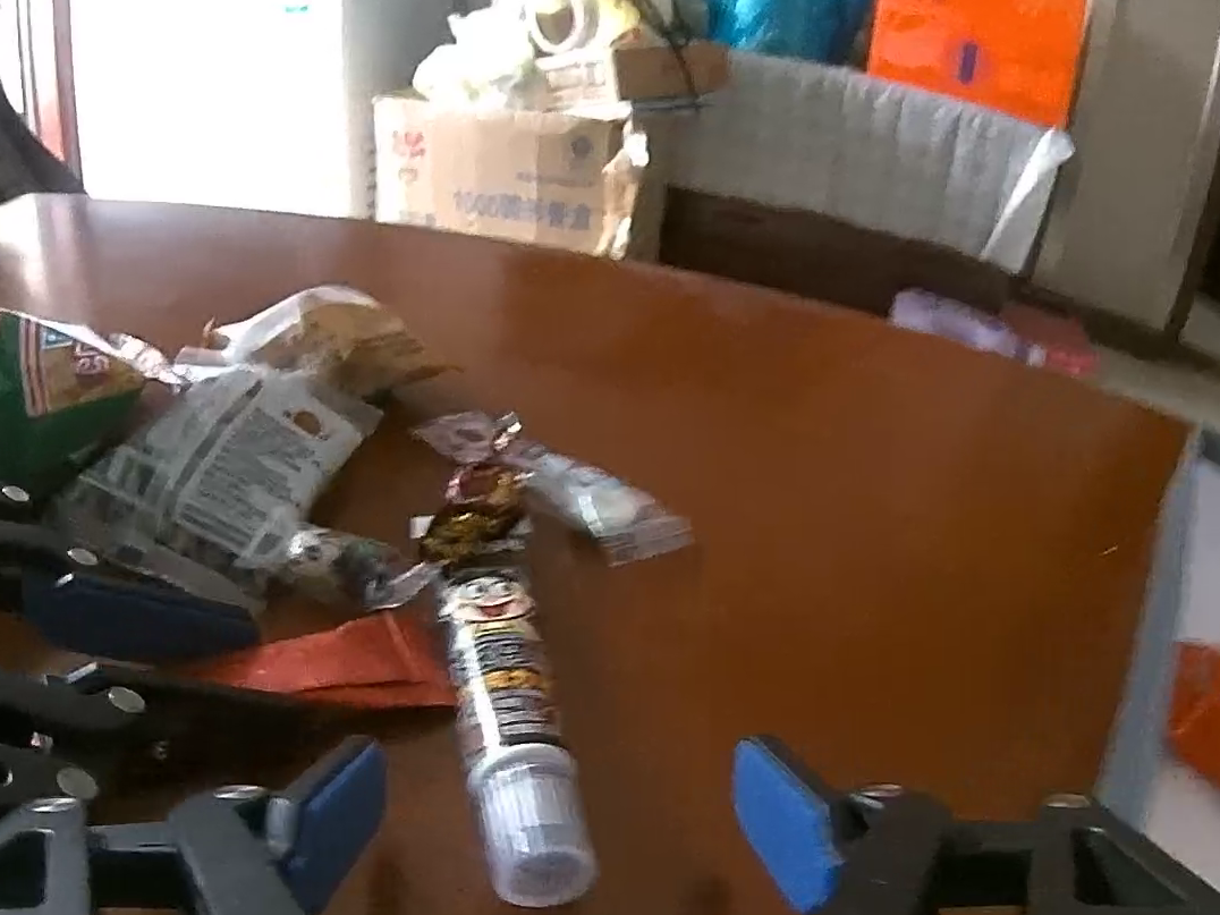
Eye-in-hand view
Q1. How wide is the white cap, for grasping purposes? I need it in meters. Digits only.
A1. 0.020

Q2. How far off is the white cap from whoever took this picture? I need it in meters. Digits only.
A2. 0.146

